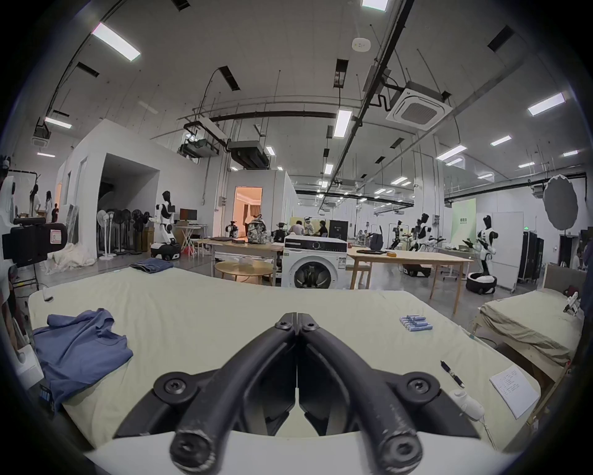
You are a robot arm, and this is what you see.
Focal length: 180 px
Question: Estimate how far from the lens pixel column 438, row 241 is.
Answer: About 3.41 m.

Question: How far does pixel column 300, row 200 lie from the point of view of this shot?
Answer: About 8.69 m.

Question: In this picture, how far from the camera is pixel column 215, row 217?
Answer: About 6.05 m.

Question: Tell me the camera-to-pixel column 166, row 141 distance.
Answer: About 5.33 m.

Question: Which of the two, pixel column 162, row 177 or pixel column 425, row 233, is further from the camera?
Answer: Pixel column 162, row 177.

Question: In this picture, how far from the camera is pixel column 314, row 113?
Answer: About 3.59 m.

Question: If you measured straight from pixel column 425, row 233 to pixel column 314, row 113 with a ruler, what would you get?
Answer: About 3.94 m.

